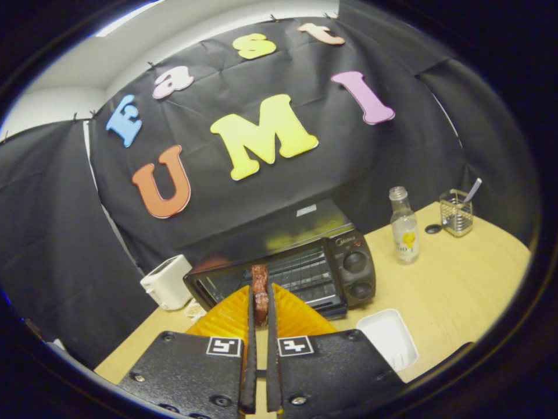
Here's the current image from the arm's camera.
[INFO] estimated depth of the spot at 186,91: 61.4 cm
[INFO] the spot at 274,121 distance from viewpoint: 64.0 cm
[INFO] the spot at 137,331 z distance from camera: 39.0 cm
